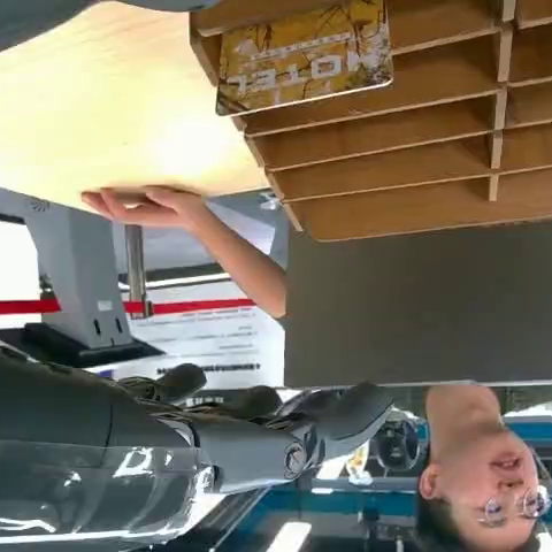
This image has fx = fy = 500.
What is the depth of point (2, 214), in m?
3.506
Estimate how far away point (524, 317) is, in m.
0.326
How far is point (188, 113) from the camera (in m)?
0.428
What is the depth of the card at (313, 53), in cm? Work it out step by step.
Real size: about 5.5 cm
Endpoints: (216, 73), (389, 38)
Apparent size = sqrt((389 - 216)^2 + (73 - 38)^2) = 177 px
Depth = focal length * real size / apparent size = 500 * 5.5 / 177 = 15.5 cm
